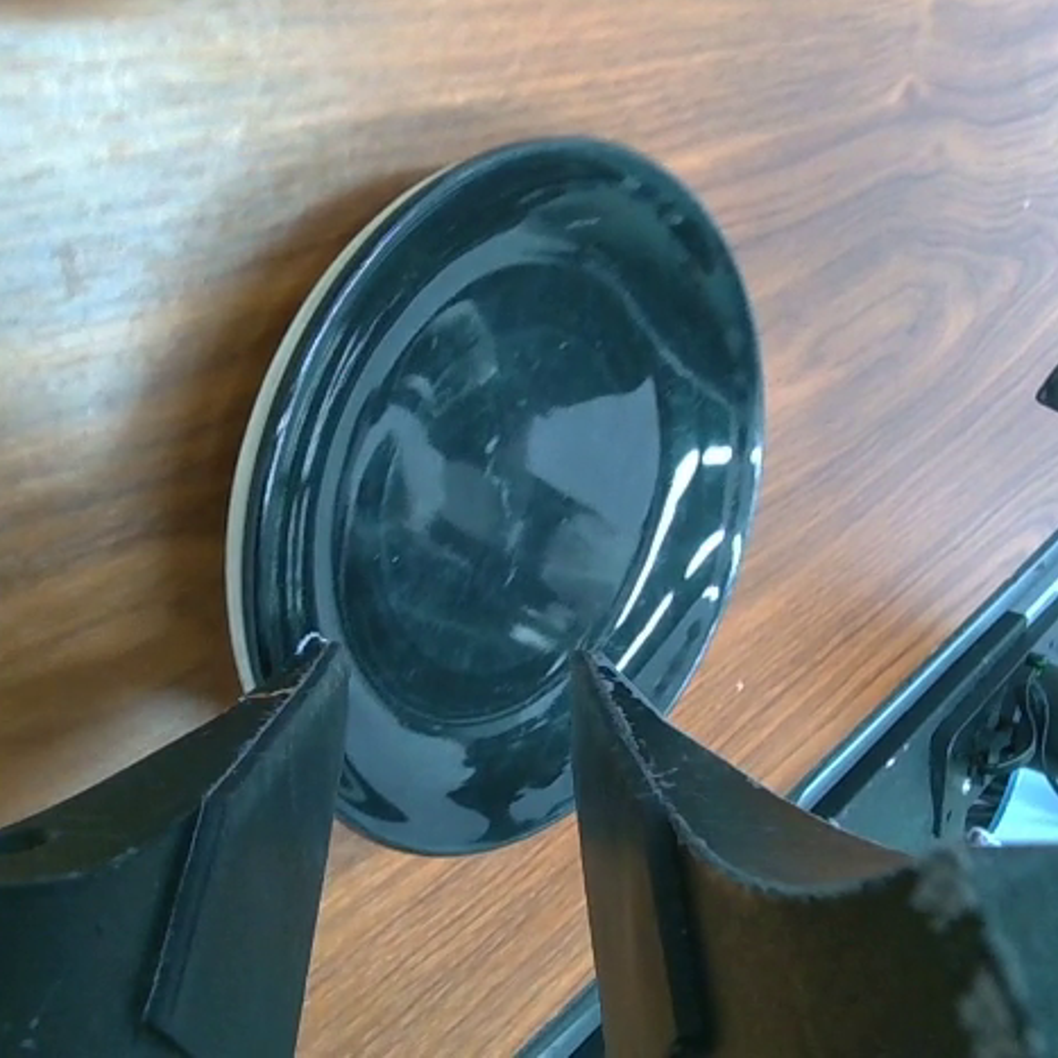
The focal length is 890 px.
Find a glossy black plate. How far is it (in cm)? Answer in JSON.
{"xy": [504, 451], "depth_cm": 18.9}
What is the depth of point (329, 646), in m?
0.144
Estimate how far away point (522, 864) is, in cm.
24.4
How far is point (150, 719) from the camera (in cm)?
15.9
